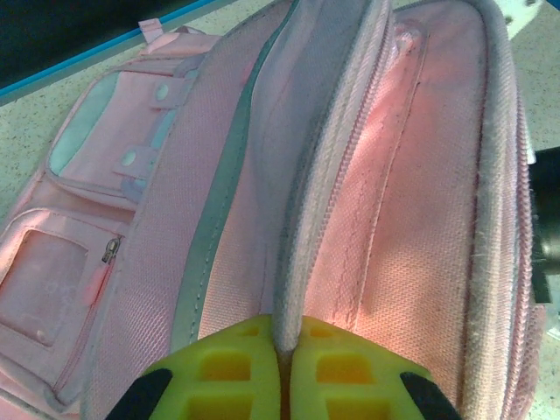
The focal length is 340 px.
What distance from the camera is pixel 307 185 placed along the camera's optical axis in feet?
0.259

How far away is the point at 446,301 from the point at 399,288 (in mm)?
12

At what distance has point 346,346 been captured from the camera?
0.071 m

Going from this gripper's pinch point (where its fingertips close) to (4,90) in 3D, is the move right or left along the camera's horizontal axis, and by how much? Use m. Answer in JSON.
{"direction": "left", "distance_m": 0.336}

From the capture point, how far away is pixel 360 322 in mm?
91

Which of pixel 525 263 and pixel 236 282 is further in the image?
pixel 236 282

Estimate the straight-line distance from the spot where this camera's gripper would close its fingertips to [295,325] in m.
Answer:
0.022

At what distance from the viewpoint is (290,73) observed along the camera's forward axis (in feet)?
0.367

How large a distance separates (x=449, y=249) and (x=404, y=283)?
1.4 cm

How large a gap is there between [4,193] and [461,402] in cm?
42.8

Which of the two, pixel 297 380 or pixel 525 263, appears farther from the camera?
pixel 525 263

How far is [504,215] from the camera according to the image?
0.271 feet

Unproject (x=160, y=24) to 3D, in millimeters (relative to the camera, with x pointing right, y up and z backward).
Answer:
(-154, 239, -436)

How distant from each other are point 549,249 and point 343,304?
103 millimetres

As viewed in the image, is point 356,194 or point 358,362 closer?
point 358,362

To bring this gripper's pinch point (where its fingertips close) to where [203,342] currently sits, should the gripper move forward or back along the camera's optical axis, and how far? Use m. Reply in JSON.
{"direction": "back", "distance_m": 0.020}

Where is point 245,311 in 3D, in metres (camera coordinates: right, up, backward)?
(-0.010, -0.030, -0.101)

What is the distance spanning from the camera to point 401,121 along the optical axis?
10.7 centimetres

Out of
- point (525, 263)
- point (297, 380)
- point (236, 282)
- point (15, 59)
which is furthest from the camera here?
point (15, 59)

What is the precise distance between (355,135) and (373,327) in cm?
5.0

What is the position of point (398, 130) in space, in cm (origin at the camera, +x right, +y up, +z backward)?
(3.7, 2.5, -10.6)

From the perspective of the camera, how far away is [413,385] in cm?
5.9

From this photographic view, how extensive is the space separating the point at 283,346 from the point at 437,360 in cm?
3.9

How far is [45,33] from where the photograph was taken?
39.4cm

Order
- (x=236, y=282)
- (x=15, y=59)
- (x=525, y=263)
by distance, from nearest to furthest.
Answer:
(x=525, y=263) → (x=236, y=282) → (x=15, y=59)

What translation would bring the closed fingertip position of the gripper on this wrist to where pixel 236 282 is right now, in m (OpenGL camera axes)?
(-0.015, 0.012, -0.013)

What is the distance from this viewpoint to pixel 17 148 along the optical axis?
368mm
